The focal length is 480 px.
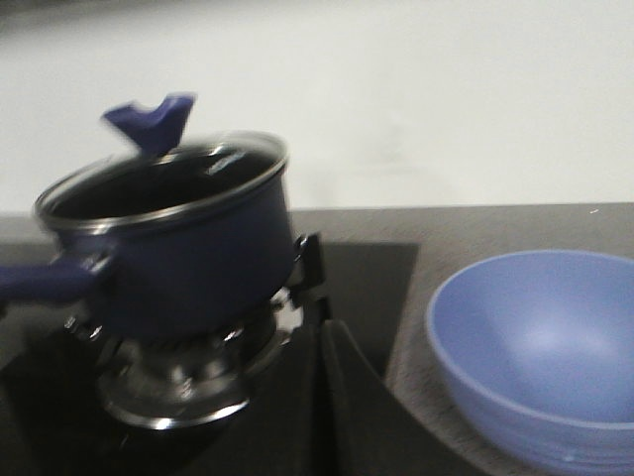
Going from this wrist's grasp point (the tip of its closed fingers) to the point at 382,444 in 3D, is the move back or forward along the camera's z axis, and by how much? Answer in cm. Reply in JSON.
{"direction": "back", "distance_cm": 5.0}

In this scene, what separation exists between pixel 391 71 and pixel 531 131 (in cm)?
16.7

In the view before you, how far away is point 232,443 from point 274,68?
0.546 meters

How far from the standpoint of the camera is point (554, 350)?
12.71 inches

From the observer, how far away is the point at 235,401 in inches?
13.02

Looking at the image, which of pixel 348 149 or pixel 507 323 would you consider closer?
pixel 507 323

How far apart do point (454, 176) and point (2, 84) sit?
0.613 meters

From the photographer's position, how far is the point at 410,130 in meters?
0.566

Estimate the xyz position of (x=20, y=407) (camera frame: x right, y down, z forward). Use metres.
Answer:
(-0.230, 0.137, 0.374)

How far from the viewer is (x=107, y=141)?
2.179 ft

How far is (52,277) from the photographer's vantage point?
24.2 cm

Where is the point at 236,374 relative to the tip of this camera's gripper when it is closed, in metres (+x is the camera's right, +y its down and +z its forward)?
(-0.059, 0.069, 0.217)

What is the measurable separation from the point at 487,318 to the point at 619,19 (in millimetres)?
351

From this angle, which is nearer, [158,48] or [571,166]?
[571,166]

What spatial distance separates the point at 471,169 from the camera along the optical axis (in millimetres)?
571

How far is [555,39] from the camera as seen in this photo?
494mm

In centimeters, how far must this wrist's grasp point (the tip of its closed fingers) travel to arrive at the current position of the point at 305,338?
1.7

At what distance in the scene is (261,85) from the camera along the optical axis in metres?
0.581

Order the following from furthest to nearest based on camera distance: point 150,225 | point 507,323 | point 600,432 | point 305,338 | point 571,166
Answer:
point 571,166
point 507,323
point 150,225
point 600,432
point 305,338

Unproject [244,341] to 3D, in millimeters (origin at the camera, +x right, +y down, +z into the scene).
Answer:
(-56, 83, 352)

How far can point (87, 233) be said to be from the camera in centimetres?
27.2

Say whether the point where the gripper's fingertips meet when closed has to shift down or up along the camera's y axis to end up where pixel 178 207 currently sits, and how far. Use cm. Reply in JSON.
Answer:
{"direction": "up", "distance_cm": 4.3}

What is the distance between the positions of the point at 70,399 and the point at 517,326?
0.332m

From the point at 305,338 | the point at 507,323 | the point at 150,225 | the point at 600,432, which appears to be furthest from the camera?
the point at 507,323

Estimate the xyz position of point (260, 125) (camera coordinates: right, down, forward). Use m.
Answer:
(-0.076, -0.127, 0.603)

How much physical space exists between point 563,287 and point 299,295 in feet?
0.677

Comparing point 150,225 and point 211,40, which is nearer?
point 150,225
